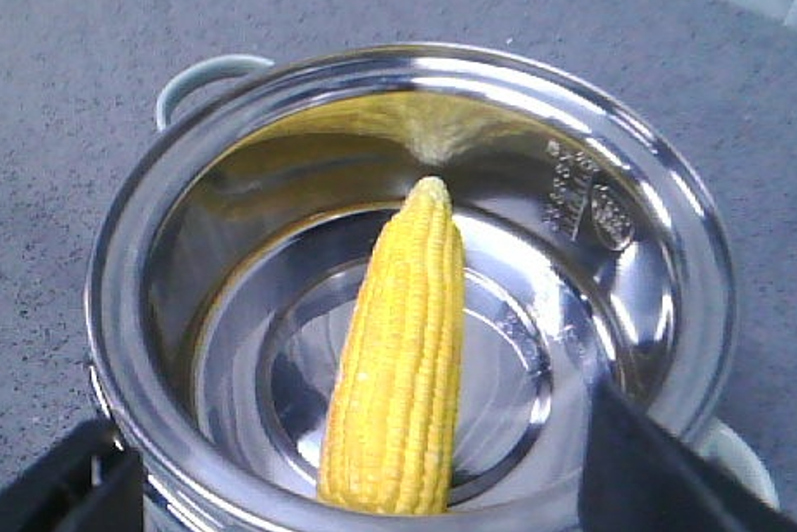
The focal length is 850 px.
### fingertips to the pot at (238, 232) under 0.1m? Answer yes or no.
No.

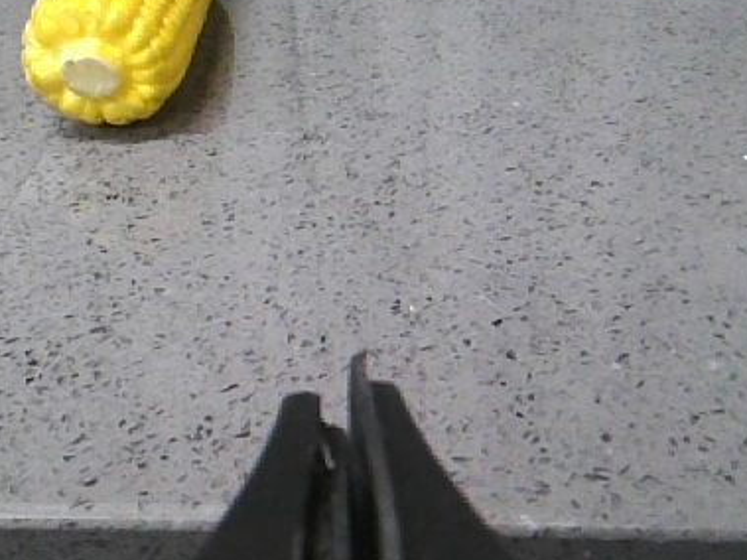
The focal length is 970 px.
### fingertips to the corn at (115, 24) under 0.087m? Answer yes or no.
No.

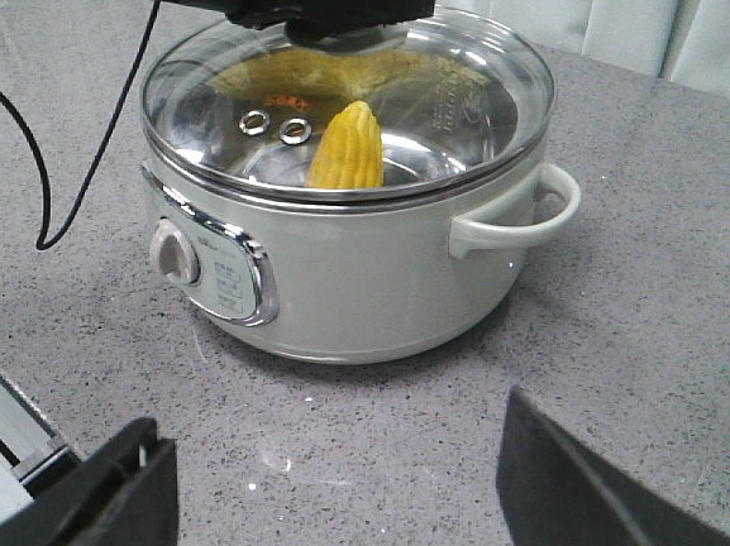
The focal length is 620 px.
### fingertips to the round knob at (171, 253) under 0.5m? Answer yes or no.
Yes.

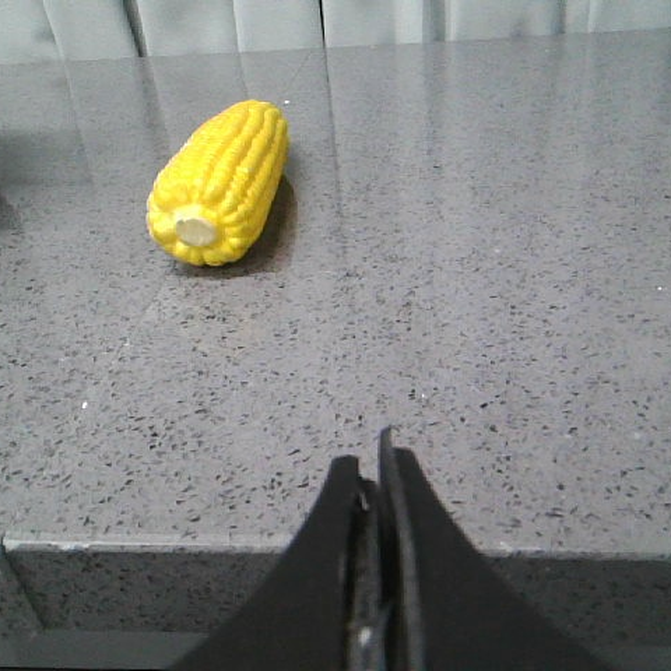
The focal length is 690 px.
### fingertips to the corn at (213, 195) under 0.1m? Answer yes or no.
No.

